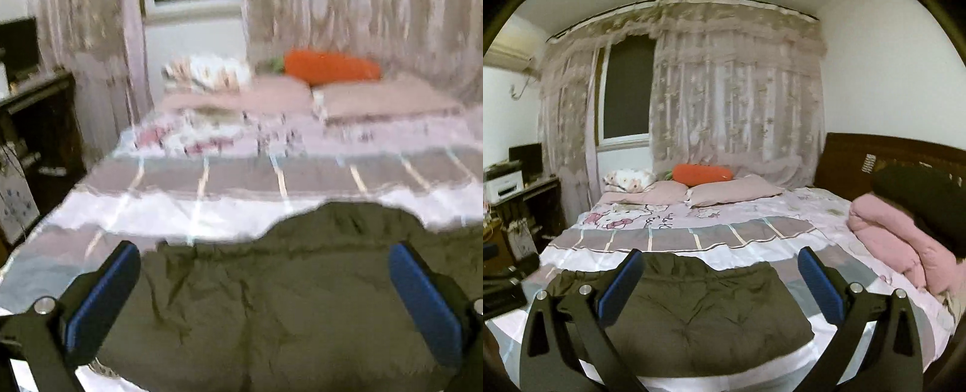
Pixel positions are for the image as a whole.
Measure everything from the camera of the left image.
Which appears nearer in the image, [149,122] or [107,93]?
[149,122]

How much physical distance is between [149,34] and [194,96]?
2.321 ft

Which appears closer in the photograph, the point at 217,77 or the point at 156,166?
the point at 156,166

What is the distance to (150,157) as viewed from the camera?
1021mm

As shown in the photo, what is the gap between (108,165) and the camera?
3.210 feet

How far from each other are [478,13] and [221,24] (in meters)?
1.66

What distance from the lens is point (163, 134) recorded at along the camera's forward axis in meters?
1.20

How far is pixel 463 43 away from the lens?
4.405ft

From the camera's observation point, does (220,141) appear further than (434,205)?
Yes

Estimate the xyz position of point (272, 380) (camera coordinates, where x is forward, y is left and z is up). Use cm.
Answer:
(31.5, -3.3, -22.2)

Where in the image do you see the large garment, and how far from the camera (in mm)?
(288, 316), 358 mm

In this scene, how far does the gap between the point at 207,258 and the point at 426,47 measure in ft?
5.89

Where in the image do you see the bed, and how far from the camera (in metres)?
(243, 183), 0.842 metres

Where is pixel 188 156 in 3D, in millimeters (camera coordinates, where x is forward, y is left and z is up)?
(1008, 178, 130)

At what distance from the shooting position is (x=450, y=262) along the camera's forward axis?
369 millimetres

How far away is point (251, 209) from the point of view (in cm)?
73.8

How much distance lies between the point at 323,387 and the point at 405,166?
0.78 m

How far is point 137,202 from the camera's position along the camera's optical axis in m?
0.78

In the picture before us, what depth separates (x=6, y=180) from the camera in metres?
1.32
